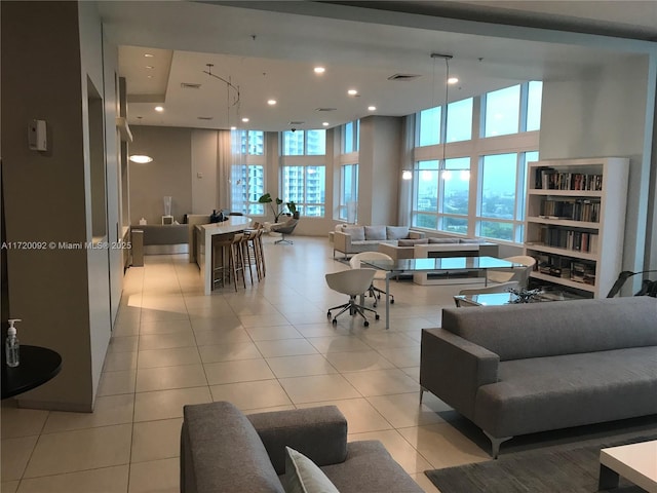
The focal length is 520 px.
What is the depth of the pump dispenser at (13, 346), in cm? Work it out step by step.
Endpoints: (13, 318), (12, 367)
Real size ~ 22.1 cm
Size in pixels = sqrt((13 - 12)**2 + (367 - 318)**2) = 49 px
Distance from the camera = focal length * real size / size in pixels = 520 * 22.1 / 49 = 234.5 cm
